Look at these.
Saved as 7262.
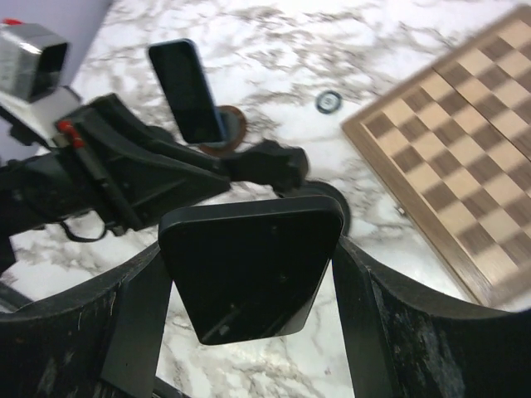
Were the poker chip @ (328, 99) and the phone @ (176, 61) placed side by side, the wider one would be the phone.
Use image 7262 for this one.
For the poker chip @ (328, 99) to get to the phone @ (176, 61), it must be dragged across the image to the left.
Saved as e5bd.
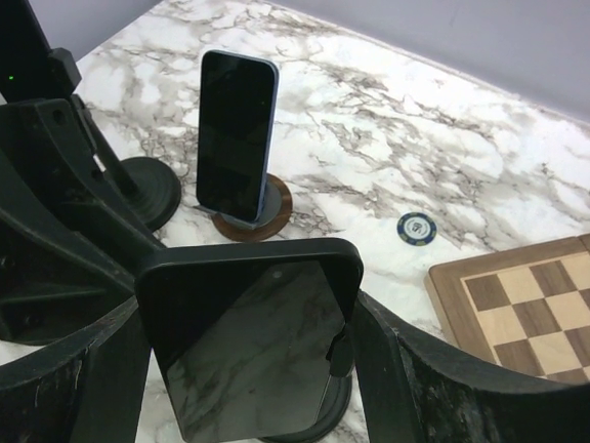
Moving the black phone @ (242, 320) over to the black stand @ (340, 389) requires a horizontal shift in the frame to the right.
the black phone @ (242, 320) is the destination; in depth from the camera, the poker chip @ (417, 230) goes closer
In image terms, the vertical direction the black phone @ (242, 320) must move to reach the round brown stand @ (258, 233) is up.
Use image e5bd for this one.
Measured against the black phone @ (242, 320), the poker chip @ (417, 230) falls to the right in the image.
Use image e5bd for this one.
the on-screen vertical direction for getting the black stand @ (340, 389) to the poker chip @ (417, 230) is up
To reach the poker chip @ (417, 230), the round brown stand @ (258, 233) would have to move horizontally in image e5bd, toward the right.
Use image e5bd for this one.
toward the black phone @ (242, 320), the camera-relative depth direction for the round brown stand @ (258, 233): closer
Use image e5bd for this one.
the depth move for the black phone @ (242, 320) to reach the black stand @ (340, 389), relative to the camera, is farther
